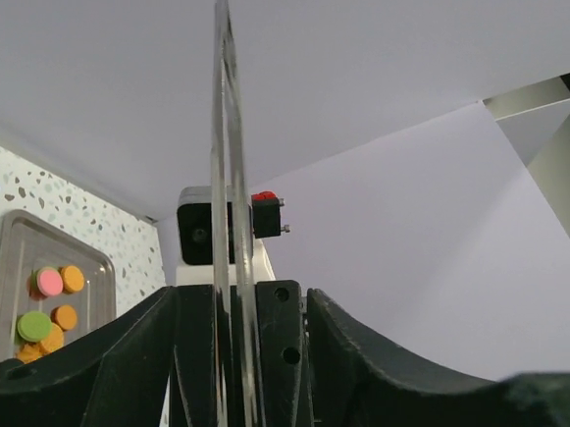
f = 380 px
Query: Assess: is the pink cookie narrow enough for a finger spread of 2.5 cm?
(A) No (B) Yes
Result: A
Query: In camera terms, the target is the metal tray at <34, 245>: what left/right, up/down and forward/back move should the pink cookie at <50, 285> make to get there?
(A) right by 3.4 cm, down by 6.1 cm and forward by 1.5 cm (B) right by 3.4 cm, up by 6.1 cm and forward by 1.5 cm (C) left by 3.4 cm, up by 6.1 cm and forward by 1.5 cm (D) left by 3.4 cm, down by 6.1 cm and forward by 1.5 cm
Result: C
